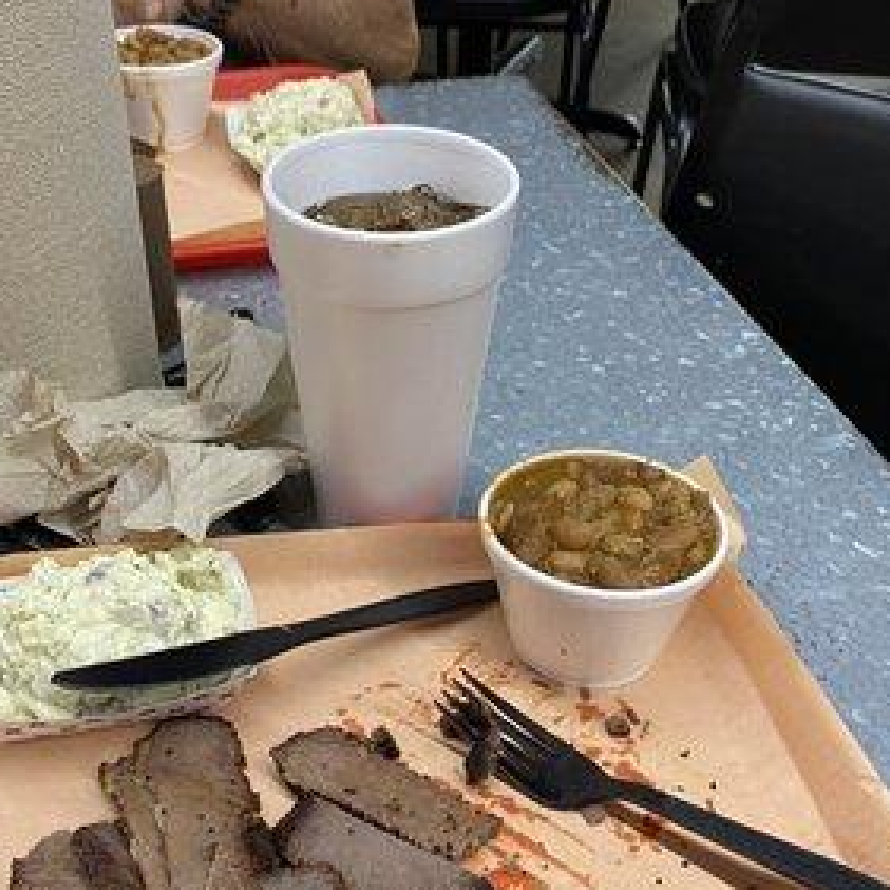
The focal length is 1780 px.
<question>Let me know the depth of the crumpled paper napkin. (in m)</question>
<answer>0.717 m</answer>
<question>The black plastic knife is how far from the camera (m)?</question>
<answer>0.645 m</answer>
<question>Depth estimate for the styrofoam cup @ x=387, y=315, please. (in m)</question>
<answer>0.641 m</answer>
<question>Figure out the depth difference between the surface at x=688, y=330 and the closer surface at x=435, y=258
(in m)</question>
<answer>0.266 m</answer>
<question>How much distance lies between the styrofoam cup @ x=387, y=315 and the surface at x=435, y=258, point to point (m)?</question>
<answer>0.029 m</answer>
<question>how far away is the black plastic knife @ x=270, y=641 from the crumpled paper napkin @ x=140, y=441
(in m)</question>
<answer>0.120 m</answer>
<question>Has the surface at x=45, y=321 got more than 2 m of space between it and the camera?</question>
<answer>no</answer>
